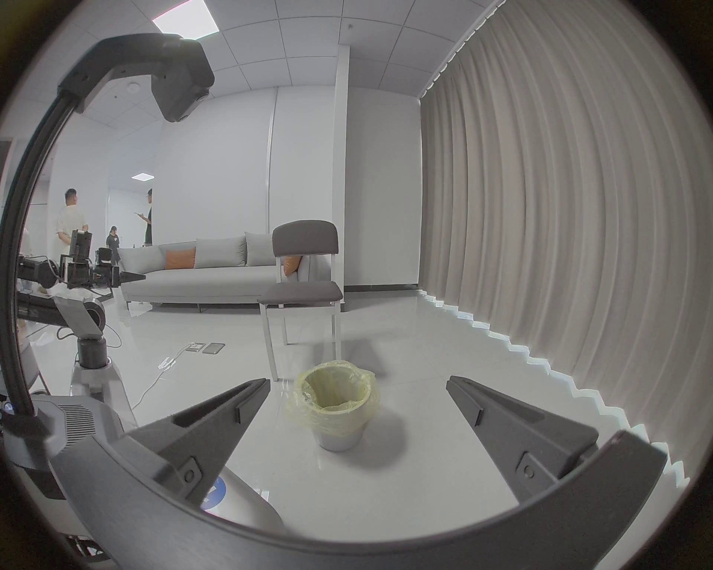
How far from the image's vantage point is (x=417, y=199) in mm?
2449

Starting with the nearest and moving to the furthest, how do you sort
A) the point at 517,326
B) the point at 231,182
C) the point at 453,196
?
the point at 517,326
the point at 453,196
the point at 231,182

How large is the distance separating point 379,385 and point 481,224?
154.8cm

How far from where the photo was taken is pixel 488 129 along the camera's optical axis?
43.90 inches

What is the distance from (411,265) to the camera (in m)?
2.622

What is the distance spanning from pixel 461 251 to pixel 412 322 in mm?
862

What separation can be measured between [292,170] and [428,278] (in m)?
2.223

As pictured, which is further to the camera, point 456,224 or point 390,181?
point 390,181

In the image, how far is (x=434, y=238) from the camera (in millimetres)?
2139

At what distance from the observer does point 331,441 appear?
1.668 feet

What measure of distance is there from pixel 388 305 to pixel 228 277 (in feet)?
5.374

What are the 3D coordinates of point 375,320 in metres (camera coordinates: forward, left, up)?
(1.683, -0.176, -0.304)

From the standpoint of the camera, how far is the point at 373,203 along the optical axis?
7.809ft

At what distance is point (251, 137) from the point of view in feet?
6.503

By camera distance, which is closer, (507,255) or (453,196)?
(507,255)

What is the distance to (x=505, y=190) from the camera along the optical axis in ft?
3.561

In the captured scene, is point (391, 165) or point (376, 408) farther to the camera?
point (391, 165)

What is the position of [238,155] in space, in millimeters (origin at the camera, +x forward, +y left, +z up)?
(2018, 1557, 1727)

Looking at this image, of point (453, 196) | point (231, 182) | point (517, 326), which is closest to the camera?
point (517, 326)

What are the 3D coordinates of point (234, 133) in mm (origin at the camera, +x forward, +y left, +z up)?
(1922, 1661, 2067)

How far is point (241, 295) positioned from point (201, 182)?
6.155 feet

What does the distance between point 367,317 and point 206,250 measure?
6.721 feet

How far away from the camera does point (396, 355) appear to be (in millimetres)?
1131
